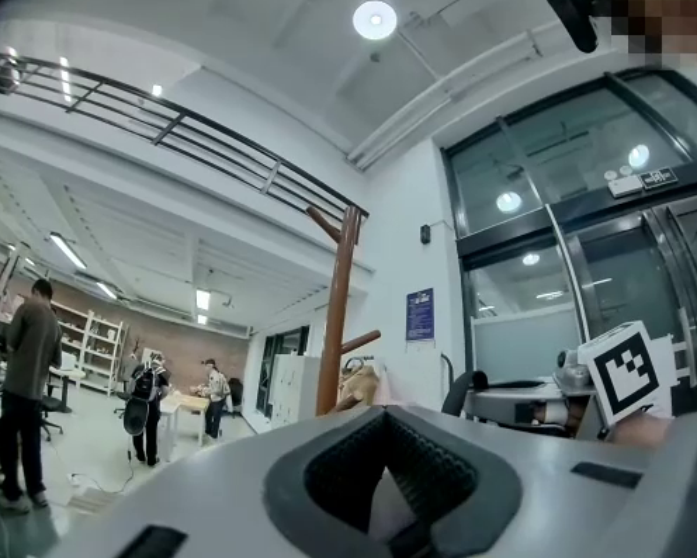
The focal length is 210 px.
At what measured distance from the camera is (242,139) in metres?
2.277

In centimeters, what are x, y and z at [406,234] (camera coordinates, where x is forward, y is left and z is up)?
(234.4, -65.1, 52.2)

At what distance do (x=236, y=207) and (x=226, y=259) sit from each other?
1160 millimetres

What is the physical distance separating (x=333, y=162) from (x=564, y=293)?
138.15 inches

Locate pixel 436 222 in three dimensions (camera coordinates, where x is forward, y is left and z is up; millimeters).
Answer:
(2041, -882, 596)

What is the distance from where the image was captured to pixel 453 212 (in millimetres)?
2241

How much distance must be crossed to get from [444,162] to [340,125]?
1806 mm

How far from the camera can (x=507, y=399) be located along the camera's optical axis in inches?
5.57

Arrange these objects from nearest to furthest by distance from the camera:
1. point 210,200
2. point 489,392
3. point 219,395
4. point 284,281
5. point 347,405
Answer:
point 489,392 → point 347,405 → point 210,200 → point 284,281 → point 219,395

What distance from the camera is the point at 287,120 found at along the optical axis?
3001 millimetres

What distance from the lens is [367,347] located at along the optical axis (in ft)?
7.203

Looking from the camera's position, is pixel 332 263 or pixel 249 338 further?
pixel 249 338

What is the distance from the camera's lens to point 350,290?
253.3cm

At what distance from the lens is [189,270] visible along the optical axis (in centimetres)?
274.7

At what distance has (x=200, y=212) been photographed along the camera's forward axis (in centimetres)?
166.0

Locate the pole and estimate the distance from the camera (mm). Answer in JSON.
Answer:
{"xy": [342, 312], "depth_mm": 371}

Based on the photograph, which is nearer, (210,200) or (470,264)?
(210,200)

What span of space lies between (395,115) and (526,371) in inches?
139.36
